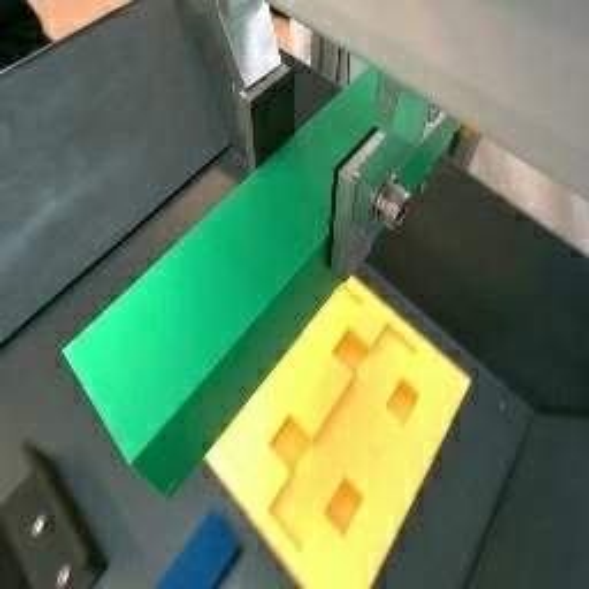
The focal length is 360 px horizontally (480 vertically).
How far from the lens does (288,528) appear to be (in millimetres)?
332

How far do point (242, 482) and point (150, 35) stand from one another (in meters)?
0.496

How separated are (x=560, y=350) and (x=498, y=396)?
8.9 cm

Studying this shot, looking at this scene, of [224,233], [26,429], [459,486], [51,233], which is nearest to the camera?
[224,233]

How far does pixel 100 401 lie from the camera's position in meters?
0.113

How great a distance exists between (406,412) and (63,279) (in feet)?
1.521

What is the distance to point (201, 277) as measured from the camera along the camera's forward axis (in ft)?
0.439

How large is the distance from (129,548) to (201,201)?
36.8 centimetres

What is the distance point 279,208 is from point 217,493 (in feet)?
1.021

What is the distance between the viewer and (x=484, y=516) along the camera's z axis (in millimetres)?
376

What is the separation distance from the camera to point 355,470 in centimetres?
34.3

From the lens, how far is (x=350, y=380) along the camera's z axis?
1.282 feet

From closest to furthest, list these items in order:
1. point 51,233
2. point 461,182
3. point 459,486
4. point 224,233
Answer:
point 224,233, point 461,182, point 459,486, point 51,233

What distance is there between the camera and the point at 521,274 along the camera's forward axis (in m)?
0.351

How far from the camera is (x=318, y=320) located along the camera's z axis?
0.425 metres

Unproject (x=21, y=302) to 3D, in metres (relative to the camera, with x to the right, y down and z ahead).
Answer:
(-0.350, 0.008, 0.467)

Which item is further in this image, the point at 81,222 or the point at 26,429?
the point at 81,222

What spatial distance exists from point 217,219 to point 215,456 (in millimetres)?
252

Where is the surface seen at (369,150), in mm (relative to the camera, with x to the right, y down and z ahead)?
(29, -38, 126)

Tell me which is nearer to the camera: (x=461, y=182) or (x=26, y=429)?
(x=461, y=182)

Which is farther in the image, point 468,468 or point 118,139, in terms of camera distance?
point 118,139

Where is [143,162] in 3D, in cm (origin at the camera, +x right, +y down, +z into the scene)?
(-21.9, -15.0, 54.2)

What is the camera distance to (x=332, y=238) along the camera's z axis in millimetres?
146
